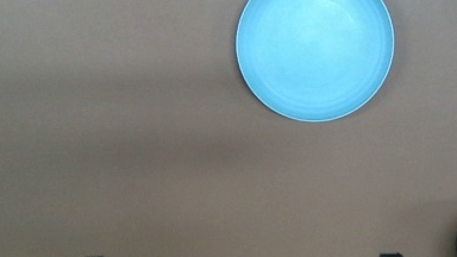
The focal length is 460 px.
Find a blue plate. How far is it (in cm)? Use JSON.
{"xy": [314, 42], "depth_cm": 60.8}
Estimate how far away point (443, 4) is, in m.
0.592
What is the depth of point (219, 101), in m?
0.630
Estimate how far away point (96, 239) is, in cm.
67.6
